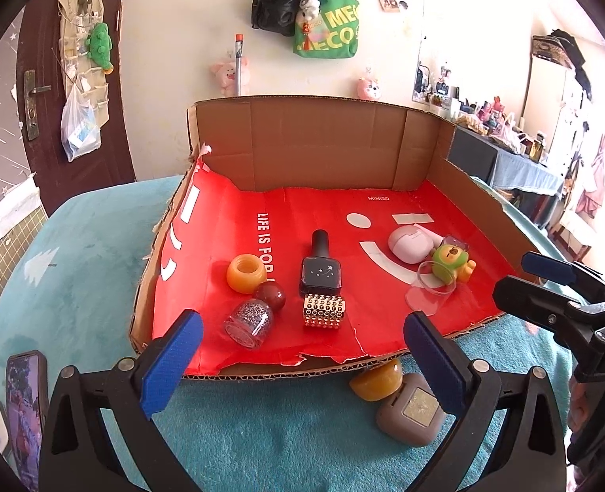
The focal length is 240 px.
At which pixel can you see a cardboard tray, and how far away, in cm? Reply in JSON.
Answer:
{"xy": [304, 148], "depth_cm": 30.6}

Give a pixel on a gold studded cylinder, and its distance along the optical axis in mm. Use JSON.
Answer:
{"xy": [324, 312], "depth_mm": 172}

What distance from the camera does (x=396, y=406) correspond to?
0.12 metres

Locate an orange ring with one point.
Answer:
[245, 273]

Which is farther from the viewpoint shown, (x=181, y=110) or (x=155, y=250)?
(x=181, y=110)

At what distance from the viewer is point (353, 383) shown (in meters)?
0.14

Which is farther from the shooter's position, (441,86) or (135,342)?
(441,86)

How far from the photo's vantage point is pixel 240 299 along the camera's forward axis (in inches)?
7.87

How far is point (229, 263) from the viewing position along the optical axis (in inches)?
8.83

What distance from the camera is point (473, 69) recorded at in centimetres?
107.9

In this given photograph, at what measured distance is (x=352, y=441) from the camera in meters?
0.12

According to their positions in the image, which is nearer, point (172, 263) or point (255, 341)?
point (255, 341)

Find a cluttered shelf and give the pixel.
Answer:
[509, 140]

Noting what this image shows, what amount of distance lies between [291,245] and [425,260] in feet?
0.48

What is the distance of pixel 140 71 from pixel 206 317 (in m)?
1.45

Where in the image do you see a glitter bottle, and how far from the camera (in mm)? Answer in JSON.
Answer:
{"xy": [249, 322], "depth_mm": 157}

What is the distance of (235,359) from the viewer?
15.4cm

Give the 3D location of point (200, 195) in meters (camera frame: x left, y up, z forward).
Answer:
(0.115, 0.057, 0.255)

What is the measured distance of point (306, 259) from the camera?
0.21 m

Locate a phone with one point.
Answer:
(23, 402)

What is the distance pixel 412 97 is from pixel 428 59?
31.5 cm

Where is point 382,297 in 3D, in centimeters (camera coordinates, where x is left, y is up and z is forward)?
(-7.2, -4.7, 21.0)

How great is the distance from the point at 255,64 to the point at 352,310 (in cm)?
130.1
